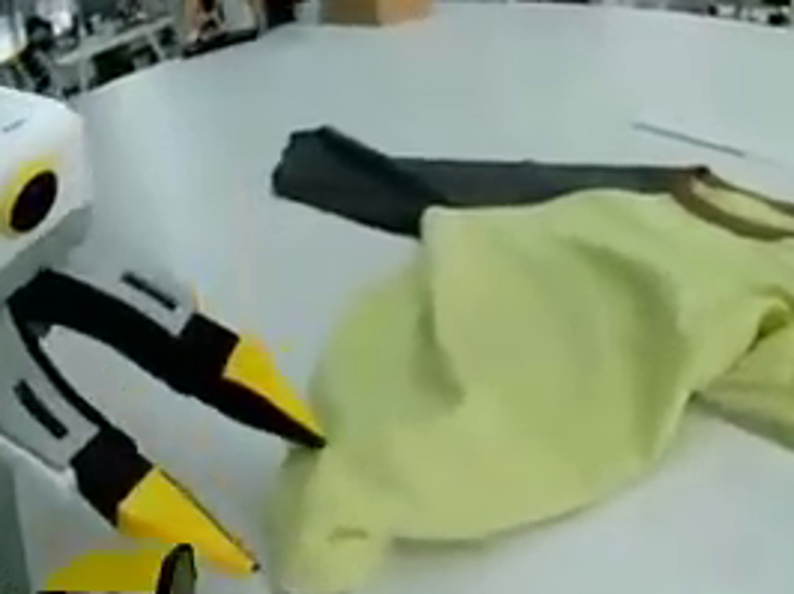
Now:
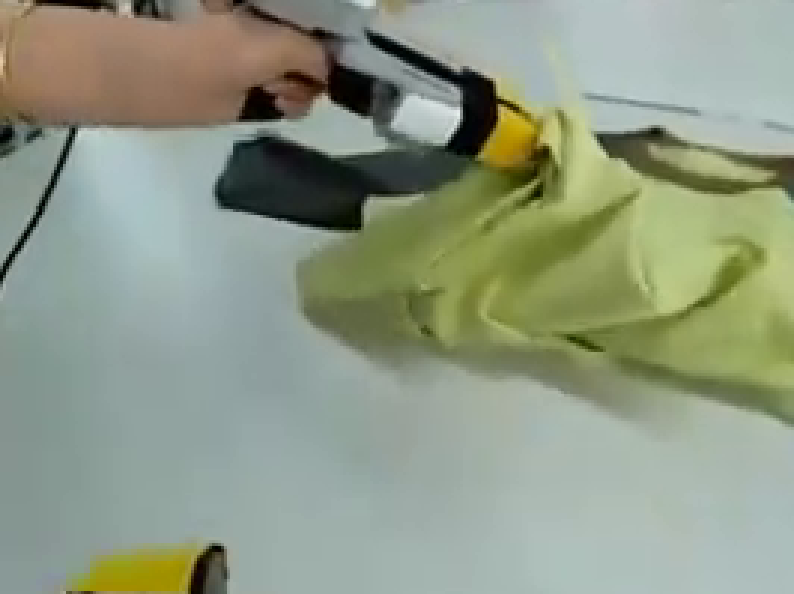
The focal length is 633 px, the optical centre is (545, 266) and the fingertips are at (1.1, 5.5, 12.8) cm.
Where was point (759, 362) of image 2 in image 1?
[784, 401]
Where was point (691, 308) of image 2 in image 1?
[727, 351]
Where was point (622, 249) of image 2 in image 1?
[666, 286]
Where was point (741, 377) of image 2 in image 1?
[767, 413]
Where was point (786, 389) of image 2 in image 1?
out of view
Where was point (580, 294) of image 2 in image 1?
[625, 325]
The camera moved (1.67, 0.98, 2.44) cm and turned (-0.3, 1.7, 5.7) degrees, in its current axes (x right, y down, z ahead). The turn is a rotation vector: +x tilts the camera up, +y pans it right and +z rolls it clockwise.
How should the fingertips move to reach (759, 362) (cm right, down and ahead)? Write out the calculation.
Match in image 1: (784, 401)
Lens distortion: too large to triangulate
Depth by eye ≈ 22.0 cm
Right of the camera ≈ 7.8 cm
Down from the camera ≈ 3.5 cm
Offset = (right, down, depth) - fingertips = (7.8, 3.5, 22.0) - (1.1, 5.5, 12.8) = (6.7, -2.0, 9.2) cm
Between the fingers? no
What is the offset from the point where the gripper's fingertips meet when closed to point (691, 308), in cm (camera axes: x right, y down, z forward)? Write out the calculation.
Match in image 1: (727, 351)
Lens distortion: too large to triangulate
Depth by eye ≈ 22.9 cm
Right of the camera = (x - centre x) * depth / focal length = (691 - 545) * 22.9 / 633 = 5.3 cm
Down from the camera = (y - centre y) * depth / focal length = (308 - 266) * 22.9 / 633 = 1.5 cm
Offset = (right, down, depth) - fingertips = (5.3, 1.5, 22.9) - (1.1, 5.5, 12.8) = (4.2, -4.0, 10.1) cm
Between the fingers? no
